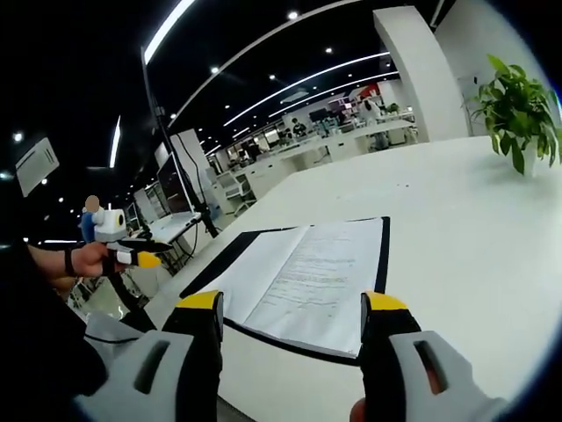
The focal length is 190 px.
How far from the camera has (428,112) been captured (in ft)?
5.58

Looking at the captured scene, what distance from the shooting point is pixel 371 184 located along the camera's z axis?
0.58 metres

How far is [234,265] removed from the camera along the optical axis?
1.525 ft

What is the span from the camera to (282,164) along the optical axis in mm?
2769

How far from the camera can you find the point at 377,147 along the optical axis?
13.281 ft

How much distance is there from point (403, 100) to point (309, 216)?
7.33 meters

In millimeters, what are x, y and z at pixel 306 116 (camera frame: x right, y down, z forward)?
(595, -3329, 5616)

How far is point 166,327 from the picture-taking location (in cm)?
5.2

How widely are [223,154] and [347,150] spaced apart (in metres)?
4.13

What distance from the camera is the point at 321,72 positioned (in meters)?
3.96

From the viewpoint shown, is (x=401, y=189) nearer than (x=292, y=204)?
Yes

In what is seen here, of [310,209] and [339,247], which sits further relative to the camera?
[310,209]

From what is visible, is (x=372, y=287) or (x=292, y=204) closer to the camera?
(x=372, y=287)

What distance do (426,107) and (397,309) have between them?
285.9cm

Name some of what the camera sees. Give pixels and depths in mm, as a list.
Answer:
- folder (306, 272): 326 mm

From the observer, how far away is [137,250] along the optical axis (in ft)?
1.01

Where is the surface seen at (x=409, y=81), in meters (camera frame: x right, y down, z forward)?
(1.678, -1.855, 1.641)

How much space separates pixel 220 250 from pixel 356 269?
1.523ft
